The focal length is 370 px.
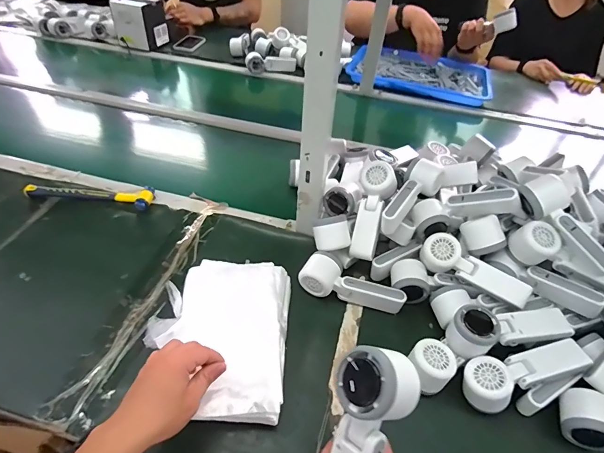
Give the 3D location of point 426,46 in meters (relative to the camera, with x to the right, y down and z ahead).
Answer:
(0.427, -0.612, 1.255)

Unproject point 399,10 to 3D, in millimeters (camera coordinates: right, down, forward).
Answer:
(337, -746, 1273)

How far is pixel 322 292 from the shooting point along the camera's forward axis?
581 millimetres

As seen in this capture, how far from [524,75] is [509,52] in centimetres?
29.1

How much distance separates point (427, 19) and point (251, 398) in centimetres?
131.8

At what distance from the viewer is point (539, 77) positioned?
1.377 metres

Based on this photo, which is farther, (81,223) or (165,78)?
(165,78)

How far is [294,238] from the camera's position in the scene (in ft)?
2.215

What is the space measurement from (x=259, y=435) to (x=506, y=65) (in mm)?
1661

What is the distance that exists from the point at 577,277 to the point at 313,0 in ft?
1.752

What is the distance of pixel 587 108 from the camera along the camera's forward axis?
131.7cm

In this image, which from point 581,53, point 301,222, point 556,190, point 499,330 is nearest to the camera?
point 499,330

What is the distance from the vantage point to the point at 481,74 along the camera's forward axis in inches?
50.56

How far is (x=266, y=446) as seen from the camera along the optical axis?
44.1 cm

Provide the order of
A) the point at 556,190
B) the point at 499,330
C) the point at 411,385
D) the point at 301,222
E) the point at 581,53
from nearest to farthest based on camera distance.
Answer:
the point at 411,385
the point at 499,330
the point at 556,190
the point at 301,222
the point at 581,53

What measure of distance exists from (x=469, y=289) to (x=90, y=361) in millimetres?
569

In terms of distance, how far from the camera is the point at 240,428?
0.459 meters

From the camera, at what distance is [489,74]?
4.122 feet

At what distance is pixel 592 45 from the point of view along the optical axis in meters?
1.476

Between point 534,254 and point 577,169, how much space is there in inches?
9.40

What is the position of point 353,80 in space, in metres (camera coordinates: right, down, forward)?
(0.172, -0.487, 1.230)

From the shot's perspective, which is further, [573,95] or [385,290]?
[573,95]

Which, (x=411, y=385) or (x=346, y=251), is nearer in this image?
(x=411, y=385)
